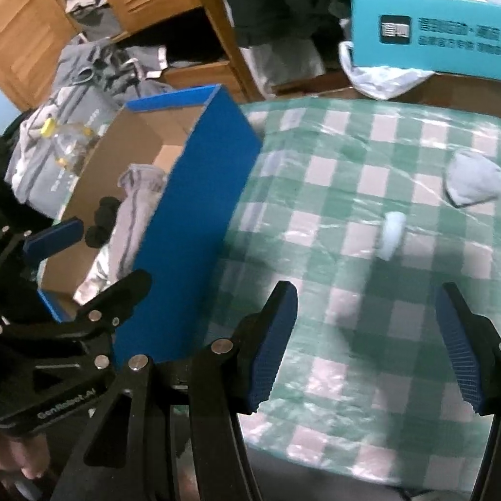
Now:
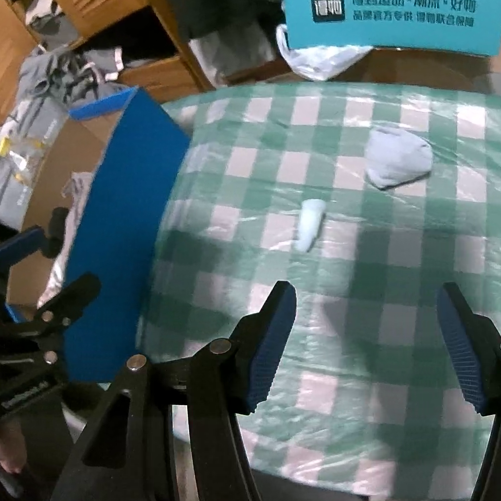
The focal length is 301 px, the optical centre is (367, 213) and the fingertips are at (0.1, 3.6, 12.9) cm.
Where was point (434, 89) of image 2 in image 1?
out of view
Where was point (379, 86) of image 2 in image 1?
[452, 111]
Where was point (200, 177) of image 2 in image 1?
[277, 182]
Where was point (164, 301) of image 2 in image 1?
[233, 302]
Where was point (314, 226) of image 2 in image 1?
[397, 237]
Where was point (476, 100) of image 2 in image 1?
out of view
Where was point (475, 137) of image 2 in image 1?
out of view
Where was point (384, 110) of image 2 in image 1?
[458, 134]
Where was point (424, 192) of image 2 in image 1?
[492, 212]
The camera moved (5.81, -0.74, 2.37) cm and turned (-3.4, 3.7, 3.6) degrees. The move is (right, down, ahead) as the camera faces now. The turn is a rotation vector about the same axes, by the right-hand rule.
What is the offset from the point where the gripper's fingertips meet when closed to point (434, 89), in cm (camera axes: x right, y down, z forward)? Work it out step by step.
Match in image 1: out of view, so can't triangulate
Depth by eye ≈ 30.0 cm
Right of the camera ≈ 7.2 cm
Down from the camera ≈ -13.5 cm
Offset = (right, down, depth) - fingertips = (7.2, -13.5, 30.0) - (0.1, 3.6, 12.9) = (7.1, -17.1, 17.1) cm
Would closing now pinch that exact spot? no
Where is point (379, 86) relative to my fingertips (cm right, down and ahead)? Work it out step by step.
Match in image 1: (452, 111)
Lens distortion: too large to triangulate
Depth by eye ≈ 30.9 cm
Right of the camera ≈ 1.3 cm
Down from the camera ≈ -14.0 cm
Offset = (right, down, depth) - fingertips = (1.3, -14.0, 30.9) - (0.1, 3.6, 12.9) = (1.2, -17.6, 18.0) cm
Would closing now pinch that exact spot? no
